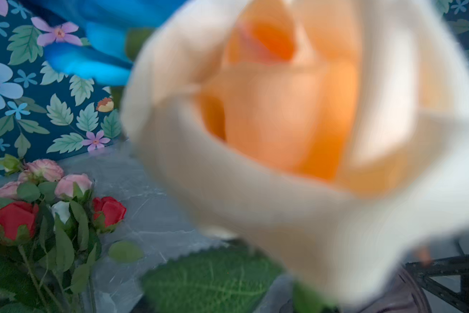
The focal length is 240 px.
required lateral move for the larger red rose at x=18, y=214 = Left
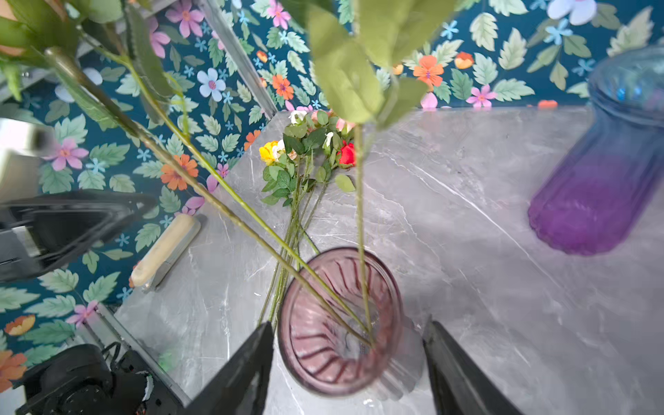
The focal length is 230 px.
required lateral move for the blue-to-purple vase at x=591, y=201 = Right
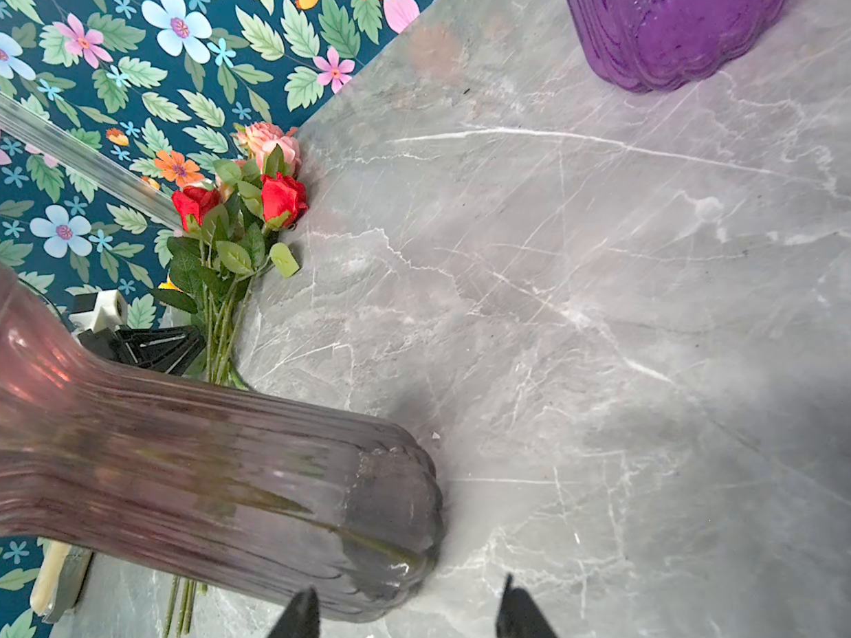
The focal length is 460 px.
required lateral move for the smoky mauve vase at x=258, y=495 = Left
